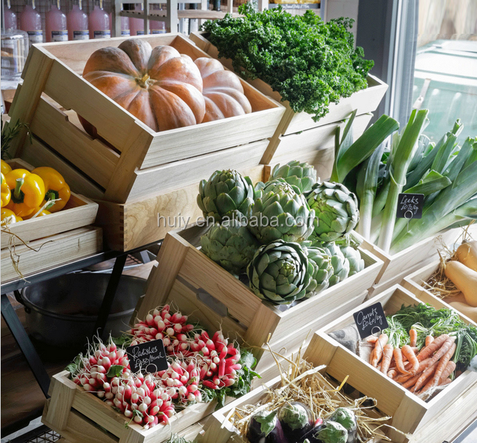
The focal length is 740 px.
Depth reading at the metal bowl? 1.69 m
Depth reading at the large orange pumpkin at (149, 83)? 1.52 m
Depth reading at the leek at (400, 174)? 1.70 m
